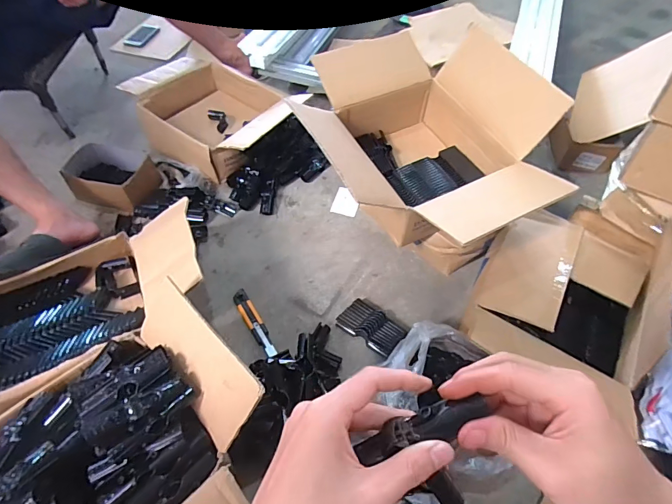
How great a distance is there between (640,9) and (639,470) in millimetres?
2126

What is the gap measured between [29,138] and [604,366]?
157.5cm

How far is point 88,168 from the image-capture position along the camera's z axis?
3.629ft

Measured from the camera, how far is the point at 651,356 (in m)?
0.621

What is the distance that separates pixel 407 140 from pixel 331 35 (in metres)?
0.669

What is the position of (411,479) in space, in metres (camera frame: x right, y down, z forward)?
(0.048, 0.143, 0.251)

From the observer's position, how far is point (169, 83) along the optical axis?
1.150m

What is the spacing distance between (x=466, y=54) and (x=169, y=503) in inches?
38.78

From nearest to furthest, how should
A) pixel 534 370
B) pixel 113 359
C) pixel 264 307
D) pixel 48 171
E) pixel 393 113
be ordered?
1. pixel 534 370
2. pixel 113 359
3. pixel 264 307
4. pixel 393 113
5. pixel 48 171

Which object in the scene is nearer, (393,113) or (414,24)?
(393,113)

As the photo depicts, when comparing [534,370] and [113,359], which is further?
[113,359]

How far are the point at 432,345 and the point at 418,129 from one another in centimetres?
54.7

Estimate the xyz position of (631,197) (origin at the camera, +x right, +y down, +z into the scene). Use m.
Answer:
(0.570, -0.105, 0.774)

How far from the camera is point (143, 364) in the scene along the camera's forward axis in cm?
62.6

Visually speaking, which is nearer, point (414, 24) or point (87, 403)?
point (87, 403)

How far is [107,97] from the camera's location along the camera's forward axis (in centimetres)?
136.5

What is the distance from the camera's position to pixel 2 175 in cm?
87.8

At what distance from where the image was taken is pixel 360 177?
704mm

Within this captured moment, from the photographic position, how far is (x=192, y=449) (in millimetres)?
592

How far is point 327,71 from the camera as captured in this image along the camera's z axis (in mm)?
885

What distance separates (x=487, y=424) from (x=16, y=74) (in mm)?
1315

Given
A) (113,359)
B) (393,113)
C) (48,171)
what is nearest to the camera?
(113,359)

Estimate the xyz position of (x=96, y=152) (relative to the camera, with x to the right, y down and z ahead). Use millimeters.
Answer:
(-657, -274, 1098)
